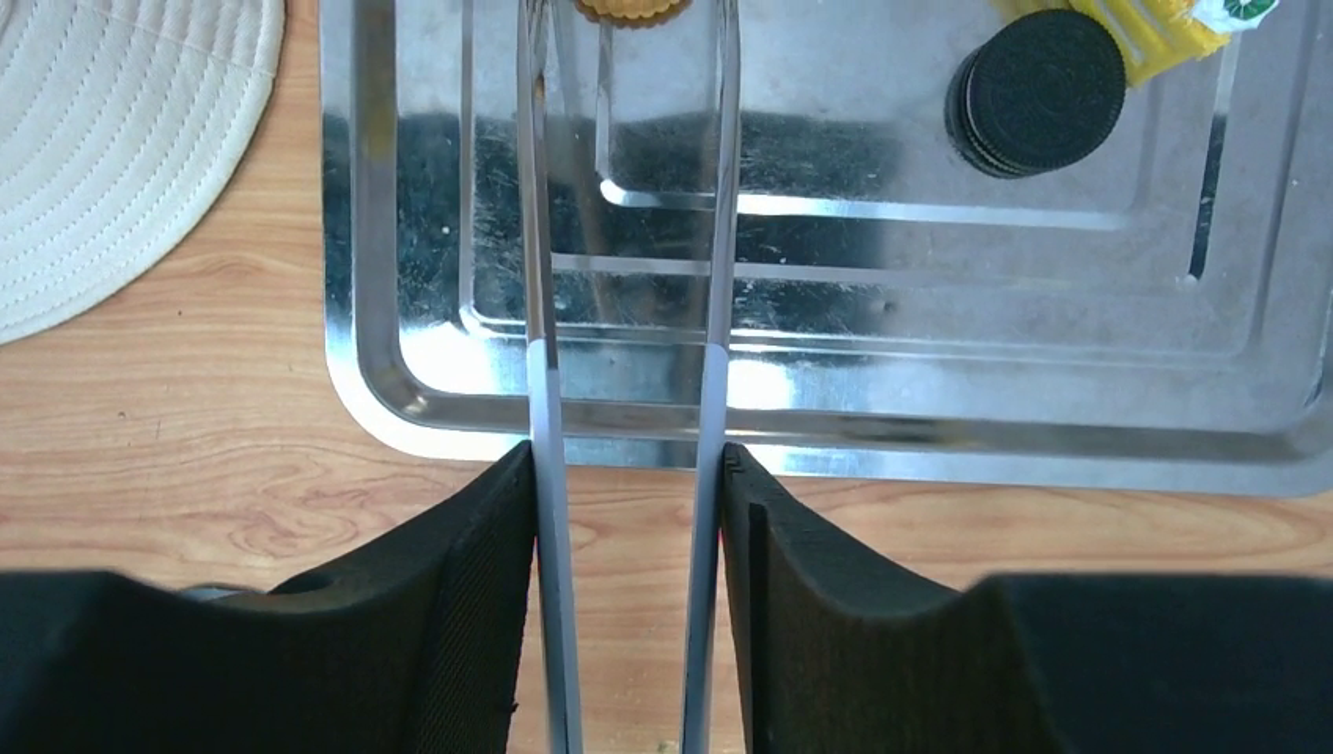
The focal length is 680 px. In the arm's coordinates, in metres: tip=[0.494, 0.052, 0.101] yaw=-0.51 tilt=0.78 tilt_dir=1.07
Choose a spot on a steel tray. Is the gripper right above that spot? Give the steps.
Steel tray: at (943, 362)
Going straight down, the gripper lands at: (645, 410)
Offset right in the image ≈ 0.100 m
Offset up in the image ≈ 0.017 m
Image right, in the arm's axes = (cos(yaw), sin(yaw)) = (cos(-0.51), sin(-0.51)) = (0.873, -0.488)
Image up, in the arm's axes = (-sin(yaw), cos(yaw)) = (0.488, 0.873)
Move = offset right · image right + offset up · image up = 0.100 · (0.873, -0.488) + 0.017 · (0.488, 0.873) = (0.096, -0.034) m
Target = tip + move = (0.494, 0.052) + (0.096, -0.034) = (0.590, 0.018) m
Distance to move = √(0.096² + (-0.034)²) = 0.102 m
Lined up (within 0.02 m)? 0.102 ≥ 0.02, so no
